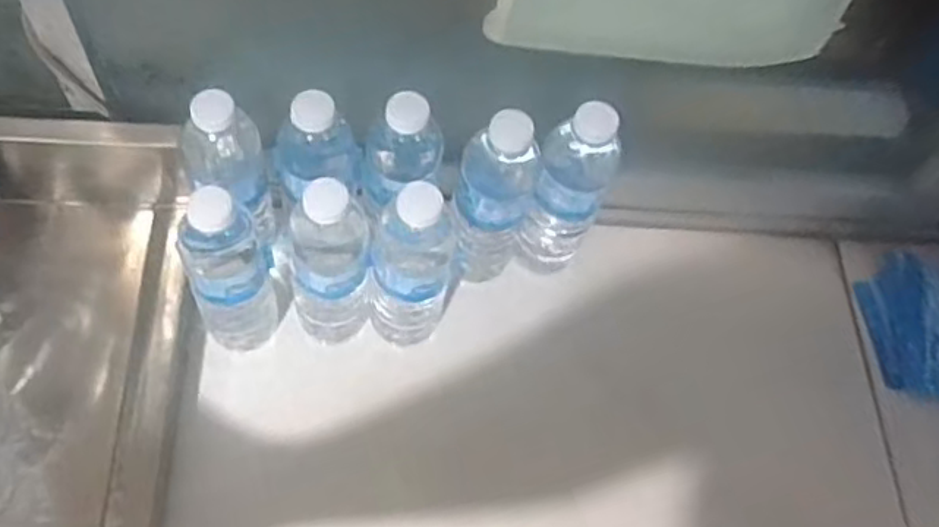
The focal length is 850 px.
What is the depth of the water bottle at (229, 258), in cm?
65.0
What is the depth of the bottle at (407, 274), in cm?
65.6
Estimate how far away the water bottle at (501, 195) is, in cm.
69.0
